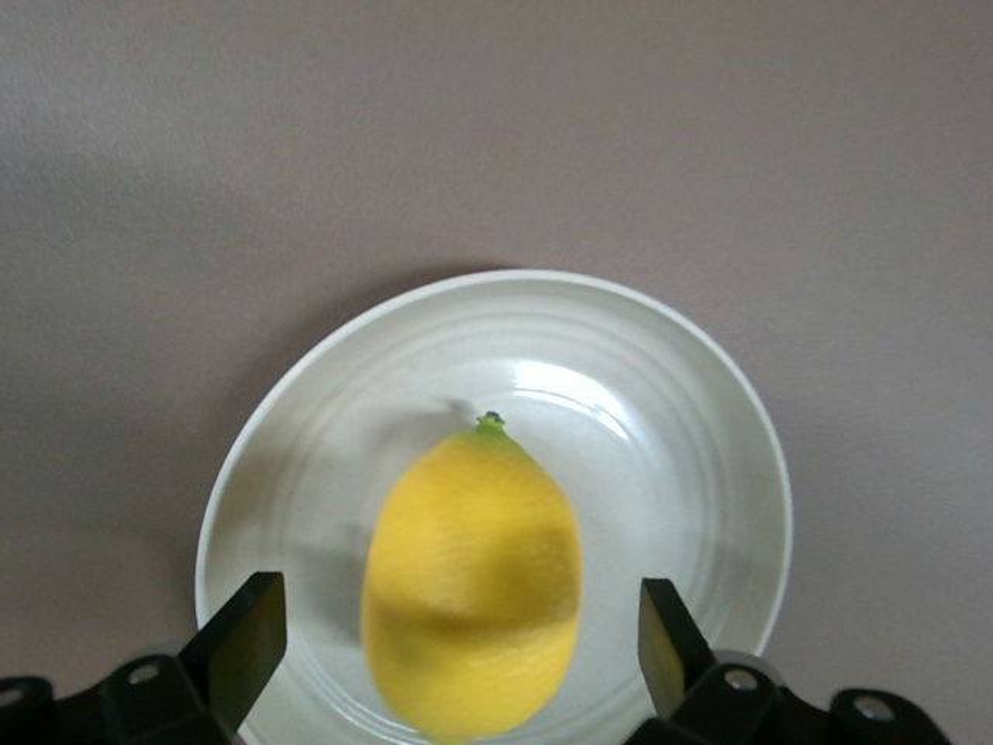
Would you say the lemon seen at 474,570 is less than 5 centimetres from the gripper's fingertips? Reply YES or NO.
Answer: YES
